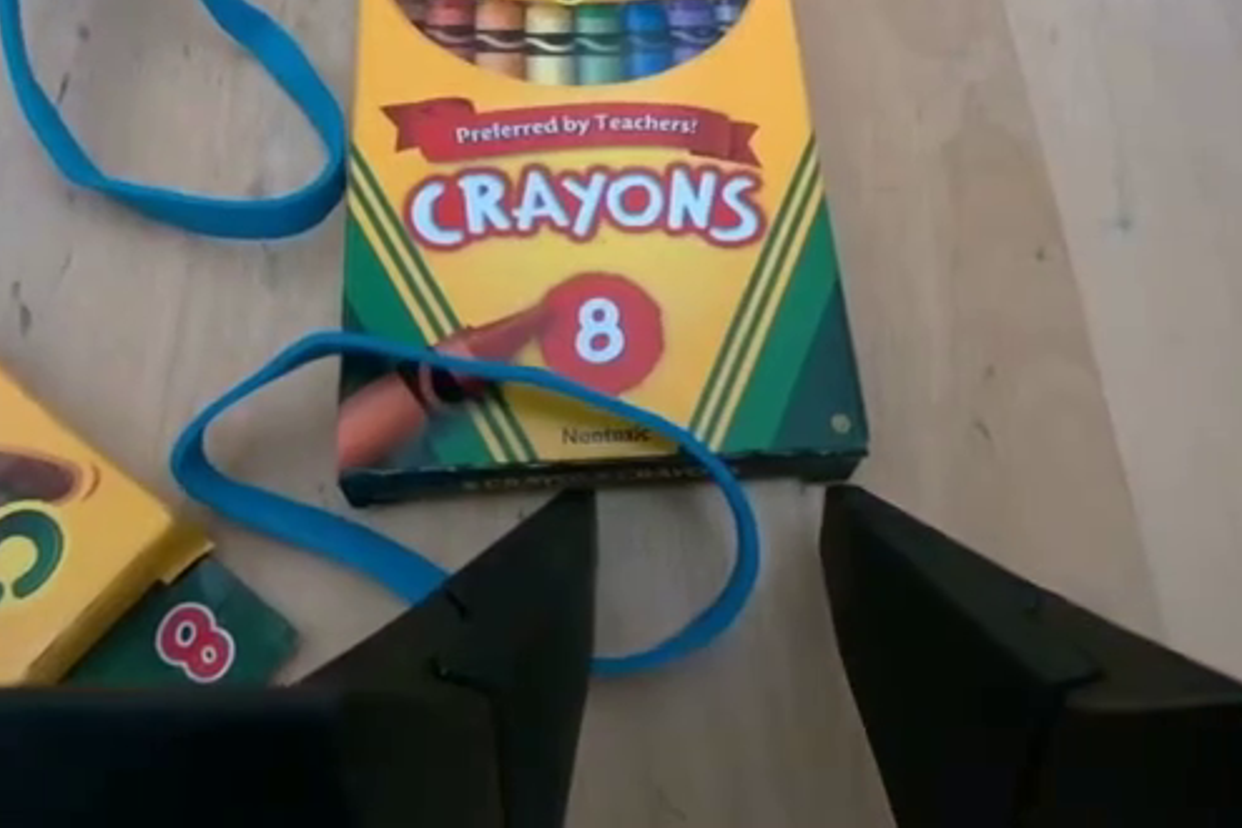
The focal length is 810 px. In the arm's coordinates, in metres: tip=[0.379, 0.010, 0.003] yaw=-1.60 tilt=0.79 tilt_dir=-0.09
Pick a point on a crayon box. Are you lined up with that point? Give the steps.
Crayon box: pixel (588, 224)
Going straight down, the gripper lands at: (704, 523)
Gap right in the image ~ -0.017 m
Gap up in the image ~ 0.040 m
Image right, in the arm's axes = (cos(yaw), sin(yaw)) = (cos(-1.60), sin(-1.60)) = (-0.029, -1.000)
Image up, in the arm's axes = (-sin(yaw), cos(yaw)) = (1.000, -0.029)
Move = gap right * image right + gap up * image up = -0.017 * (-0.029, -1.000) + 0.040 * (1.000, -0.029) = (0.040, 0.016) m
Target = tip + move = (0.379, 0.010) + (0.040, 0.016) = (0.419, 0.026) m
Length of the move = sqrt(0.040**2 + 0.016**2) = 0.043 m
Lined up (within 0.02 m)? 0.043 >= 0.02, so no
